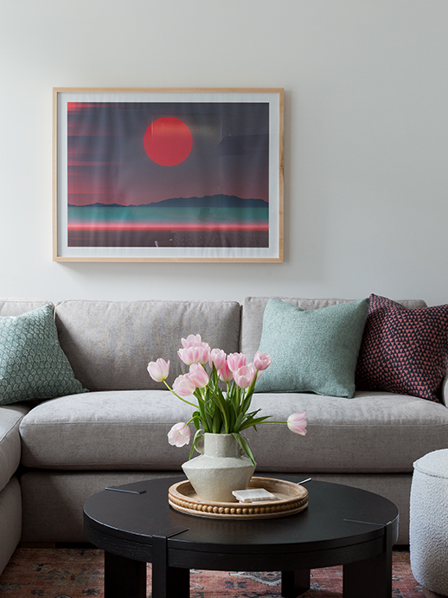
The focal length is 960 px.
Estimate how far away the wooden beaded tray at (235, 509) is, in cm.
258.6
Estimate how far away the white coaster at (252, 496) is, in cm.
259.6
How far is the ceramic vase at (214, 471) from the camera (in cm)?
261.3
